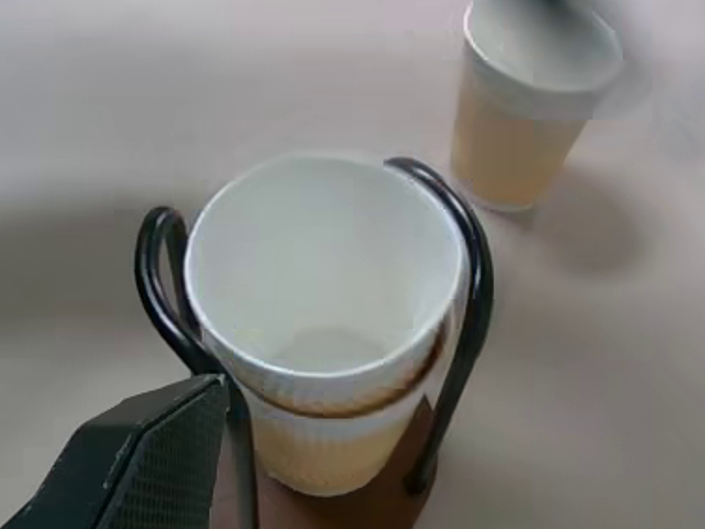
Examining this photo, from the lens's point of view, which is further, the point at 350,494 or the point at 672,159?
the point at 672,159

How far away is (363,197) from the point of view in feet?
0.69

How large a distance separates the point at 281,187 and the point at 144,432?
13.6cm

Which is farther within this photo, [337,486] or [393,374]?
[337,486]

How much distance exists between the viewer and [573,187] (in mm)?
395

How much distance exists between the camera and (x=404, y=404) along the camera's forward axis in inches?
8.34

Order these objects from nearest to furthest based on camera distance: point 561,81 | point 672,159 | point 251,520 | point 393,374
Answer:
1. point 393,374
2. point 251,520
3. point 561,81
4. point 672,159

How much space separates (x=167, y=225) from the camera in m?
0.20

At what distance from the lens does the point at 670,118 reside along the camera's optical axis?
0.44 m

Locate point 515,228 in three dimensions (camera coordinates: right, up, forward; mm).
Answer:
(83, 18, 373)

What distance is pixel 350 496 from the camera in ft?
0.90

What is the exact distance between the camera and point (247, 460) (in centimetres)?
21.6

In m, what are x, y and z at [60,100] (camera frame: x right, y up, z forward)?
(-0.149, 0.083, 0.398)

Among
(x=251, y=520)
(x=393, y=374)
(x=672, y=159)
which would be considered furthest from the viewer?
(x=672, y=159)

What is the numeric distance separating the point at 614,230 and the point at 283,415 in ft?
0.80

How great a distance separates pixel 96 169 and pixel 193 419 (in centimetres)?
30.6

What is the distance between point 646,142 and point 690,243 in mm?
74

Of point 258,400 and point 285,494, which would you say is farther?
point 285,494

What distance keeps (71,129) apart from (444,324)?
10.52 inches

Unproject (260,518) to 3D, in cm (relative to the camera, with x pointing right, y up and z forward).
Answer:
(-3.3, -9.3, 26.6)

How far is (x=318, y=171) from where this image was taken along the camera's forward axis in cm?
20.8

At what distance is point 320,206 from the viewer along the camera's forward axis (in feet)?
0.70

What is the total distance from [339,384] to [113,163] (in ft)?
0.78
